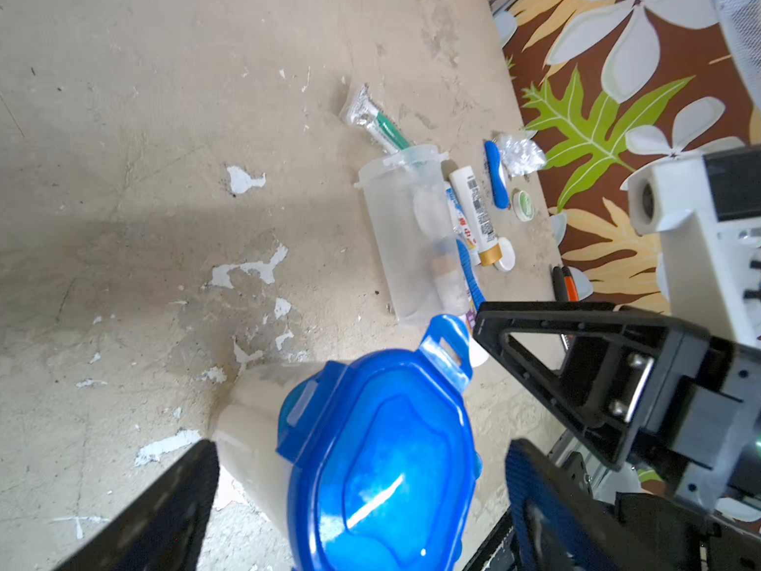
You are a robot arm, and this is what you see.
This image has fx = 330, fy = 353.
> Are my fingertips within 4 cm of the lid at <381, 403>?
A) No
B) Yes
B
